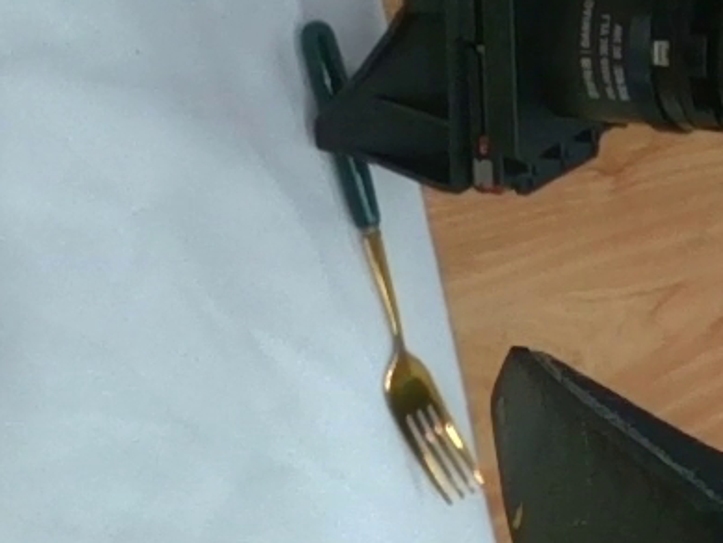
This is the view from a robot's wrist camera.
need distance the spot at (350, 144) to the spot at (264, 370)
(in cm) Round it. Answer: about 9 cm
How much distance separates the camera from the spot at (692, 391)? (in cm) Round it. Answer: about 62 cm
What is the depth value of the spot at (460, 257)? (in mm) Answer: about 521 mm
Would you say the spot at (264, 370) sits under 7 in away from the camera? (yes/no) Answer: no
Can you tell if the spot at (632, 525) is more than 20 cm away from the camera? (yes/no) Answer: no
